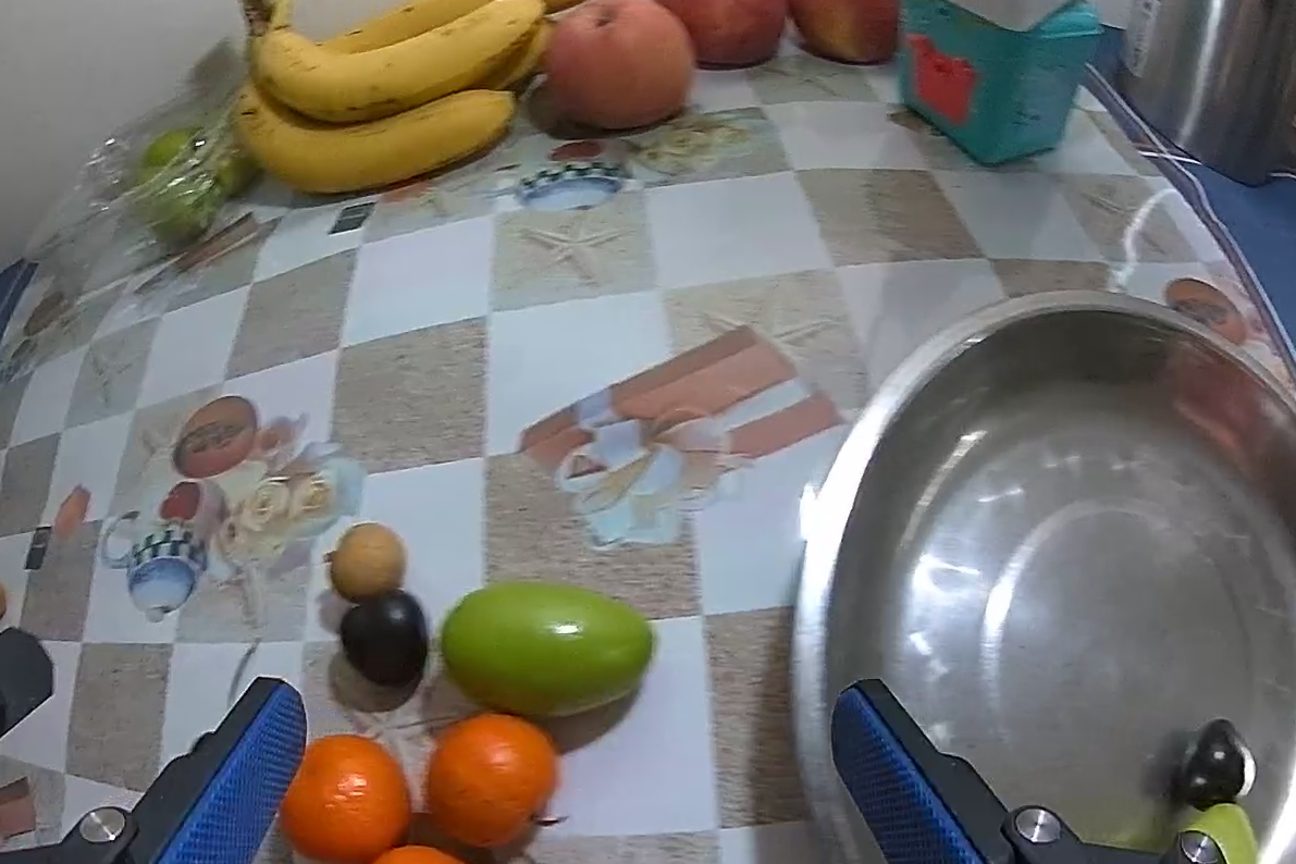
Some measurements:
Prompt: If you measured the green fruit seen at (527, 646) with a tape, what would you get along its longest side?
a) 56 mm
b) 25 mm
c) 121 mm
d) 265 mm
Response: a)

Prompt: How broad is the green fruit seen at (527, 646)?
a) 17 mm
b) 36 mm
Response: b)

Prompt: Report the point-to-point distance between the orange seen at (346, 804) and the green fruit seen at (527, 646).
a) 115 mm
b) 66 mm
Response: b)

